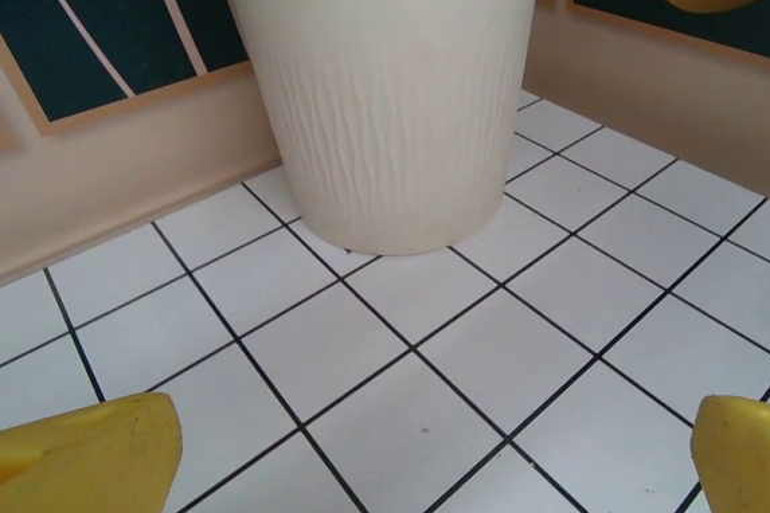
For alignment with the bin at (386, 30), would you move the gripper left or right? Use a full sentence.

In the photo, the bin at (386, 30) is found to the left of the gripper.

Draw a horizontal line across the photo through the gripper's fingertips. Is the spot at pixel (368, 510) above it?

No.

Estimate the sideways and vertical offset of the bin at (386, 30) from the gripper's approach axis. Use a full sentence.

The sideways and vertical offset from the gripper's axis to the bin at (386, 30) is 1.2 inches to the left and 1.3 inches up.

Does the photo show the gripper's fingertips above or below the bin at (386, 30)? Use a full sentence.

The gripper's fingertips appear below the bin at (386, 30) in the photo.

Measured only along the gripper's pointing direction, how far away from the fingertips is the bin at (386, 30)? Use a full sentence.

For the fingertips to be even with the bin at (386, 30), the arm must advance 11.9 inches.

